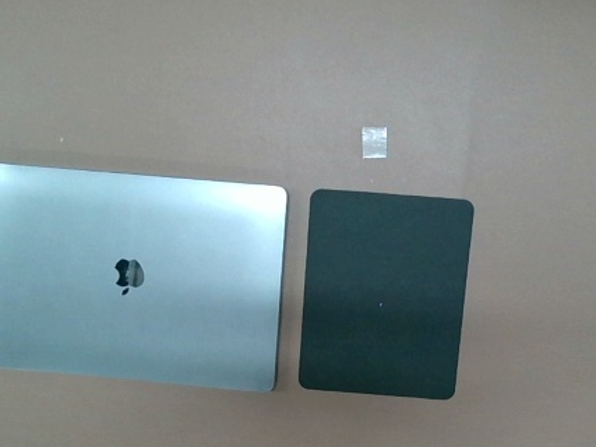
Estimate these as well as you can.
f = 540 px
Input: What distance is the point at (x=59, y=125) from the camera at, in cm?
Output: about 56.8 cm
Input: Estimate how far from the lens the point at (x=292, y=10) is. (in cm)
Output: about 54.0 cm
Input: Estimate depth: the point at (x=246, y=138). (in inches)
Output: about 21.7 in
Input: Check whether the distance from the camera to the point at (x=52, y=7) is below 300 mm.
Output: nope
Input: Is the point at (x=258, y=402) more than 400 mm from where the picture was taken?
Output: yep
